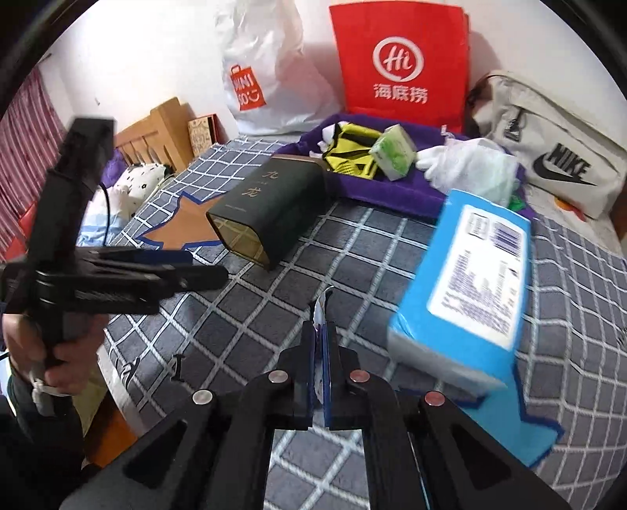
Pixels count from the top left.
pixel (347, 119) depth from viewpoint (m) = 0.390
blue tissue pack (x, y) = (470, 282)
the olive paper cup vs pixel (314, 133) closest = no olive paper cup in this image
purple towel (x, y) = (392, 195)
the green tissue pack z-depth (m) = 0.278
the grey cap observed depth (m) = grey cap not visible
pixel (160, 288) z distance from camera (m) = 0.105
